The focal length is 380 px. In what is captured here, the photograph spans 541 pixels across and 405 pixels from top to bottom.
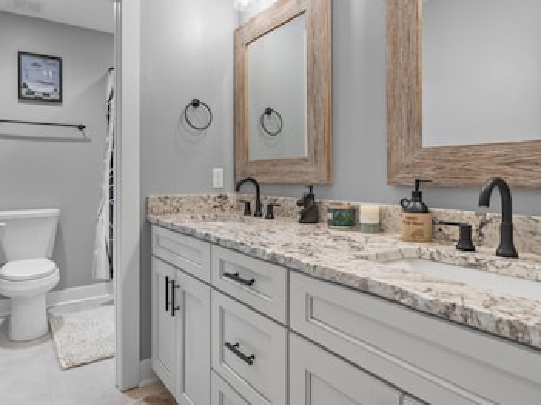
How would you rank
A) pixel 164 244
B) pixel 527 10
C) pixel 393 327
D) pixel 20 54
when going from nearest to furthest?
1. pixel 393 327
2. pixel 527 10
3. pixel 164 244
4. pixel 20 54

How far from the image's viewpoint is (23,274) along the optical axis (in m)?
2.43

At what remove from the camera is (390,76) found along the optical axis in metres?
1.37

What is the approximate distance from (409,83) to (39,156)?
2.91 m

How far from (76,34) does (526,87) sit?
3.33 m

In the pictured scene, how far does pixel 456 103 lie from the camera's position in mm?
1218

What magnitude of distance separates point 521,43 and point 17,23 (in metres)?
3.41

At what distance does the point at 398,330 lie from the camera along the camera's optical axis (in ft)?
2.45

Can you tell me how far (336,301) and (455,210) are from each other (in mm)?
599

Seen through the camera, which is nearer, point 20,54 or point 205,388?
point 205,388

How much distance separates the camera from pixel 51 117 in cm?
305

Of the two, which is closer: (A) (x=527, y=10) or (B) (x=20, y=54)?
(A) (x=527, y=10)

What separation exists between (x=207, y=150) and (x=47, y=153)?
1.68m

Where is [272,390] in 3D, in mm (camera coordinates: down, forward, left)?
(513, 1111, -3)

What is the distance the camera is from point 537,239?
102cm

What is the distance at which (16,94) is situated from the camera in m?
2.91

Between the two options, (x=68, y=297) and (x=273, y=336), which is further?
(x=68, y=297)

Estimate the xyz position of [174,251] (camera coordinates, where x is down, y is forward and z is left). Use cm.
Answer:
(21, 171, 43)

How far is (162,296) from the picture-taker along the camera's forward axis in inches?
73.5

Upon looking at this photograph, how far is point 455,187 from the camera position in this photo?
123 centimetres

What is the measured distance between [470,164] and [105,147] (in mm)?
2946

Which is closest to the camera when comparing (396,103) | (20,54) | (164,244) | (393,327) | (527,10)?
(393,327)

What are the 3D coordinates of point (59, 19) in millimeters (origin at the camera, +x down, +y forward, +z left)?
(-1506, 2952, 1720)
